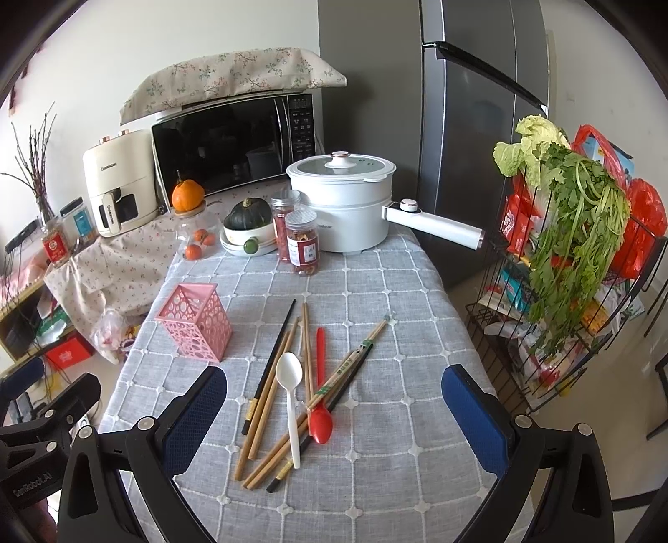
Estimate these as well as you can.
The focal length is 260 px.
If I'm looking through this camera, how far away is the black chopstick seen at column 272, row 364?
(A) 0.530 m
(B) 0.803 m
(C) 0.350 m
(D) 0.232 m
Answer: C
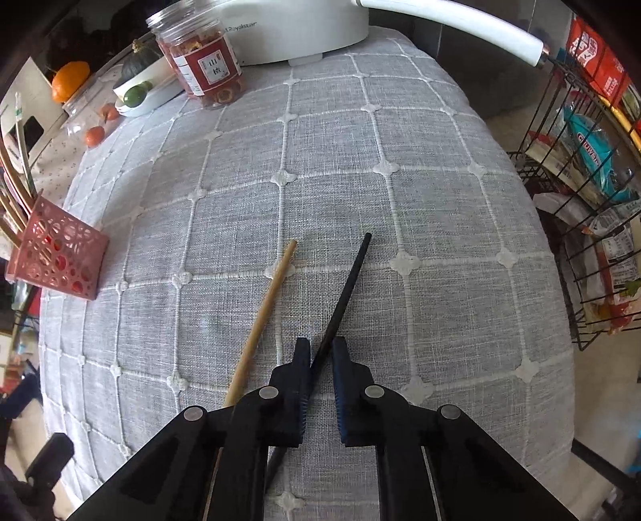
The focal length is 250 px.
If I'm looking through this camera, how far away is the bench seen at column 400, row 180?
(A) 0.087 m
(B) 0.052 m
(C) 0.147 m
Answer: C
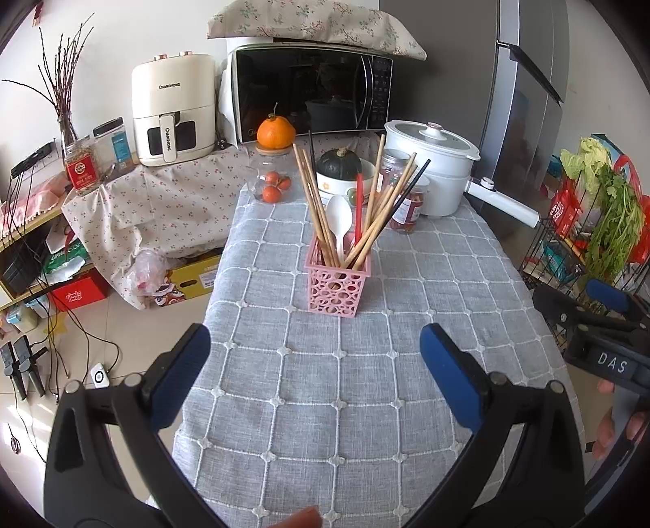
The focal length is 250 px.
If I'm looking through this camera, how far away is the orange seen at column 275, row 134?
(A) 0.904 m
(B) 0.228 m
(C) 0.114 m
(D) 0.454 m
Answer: D
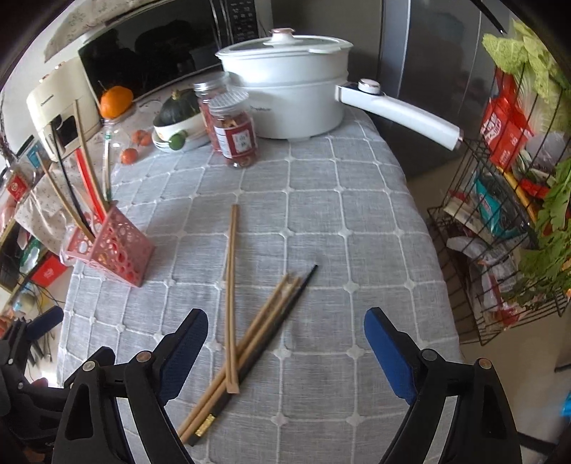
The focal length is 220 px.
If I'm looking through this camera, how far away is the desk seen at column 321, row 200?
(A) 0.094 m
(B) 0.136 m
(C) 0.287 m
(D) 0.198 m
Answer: C
